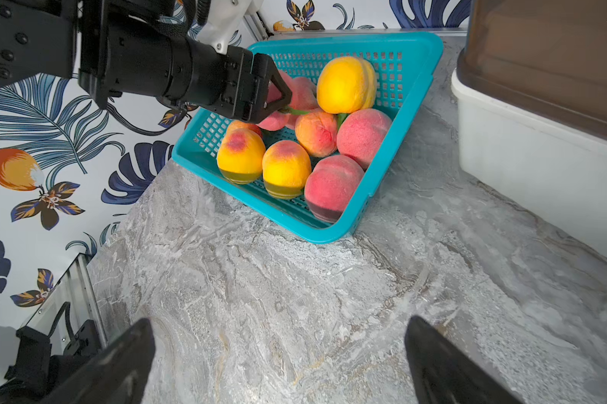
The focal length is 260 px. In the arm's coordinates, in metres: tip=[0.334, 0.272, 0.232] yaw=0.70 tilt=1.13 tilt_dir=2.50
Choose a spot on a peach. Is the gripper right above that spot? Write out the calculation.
Peach: at (332, 183)
Going straight down, the gripper lands at: (378, 363)
Gap right in the image: about -0.007 m
Gap up in the image: about 0.160 m
Image right, in the arm's axes = (cos(yaw), sin(yaw)) = (cos(0.70), sin(0.70)) = (0.765, 0.644)
Image up, in the arm's axes = (-sin(yaw), cos(yaw)) = (-0.644, 0.765)
Move = gap right * image right + gap up * image up = -0.007 * (0.765, 0.644) + 0.160 * (-0.644, 0.765) = (-0.108, 0.118) m
Target = tip + move = (0.334, 0.272) + (-0.108, 0.118) = (0.226, 0.390) m
Length of the move = sqrt((-0.108)^2 + 0.118^2) = 0.160 m
Lined up (within 0.02 m)? 0.160 >= 0.02, so no
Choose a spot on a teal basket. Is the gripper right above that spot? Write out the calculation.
Teal basket: at (403, 56)
Going straight down, the gripper lands at: (378, 363)
Gap right in the image: about 0.105 m
Gap up in the image: about 0.296 m
Image right, in the arm's axes = (cos(yaw), sin(yaw)) = (cos(0.70), sin(0.70)) = (0.765, 0.644)
Image up, in the arm's axes = (-sin(yaw), cos(yaw)) = (-0.644, 0.765)
Move = gap right * image right + gap up * image up = 0.105 * (0.765, 0.644) + 0.296 * (-0.644, 0.765) = (-0.110, 0.294) m
Target = tip + move = (0.334, 0.272) + (-0.110, 0.294) = (0.224, 0.566) m
Length of the move = sqrt((-0.110)^2 + 0.294^2) = 0.314 m
Lined up (within 0.02 m)? 0.314 >= 0.02, so no
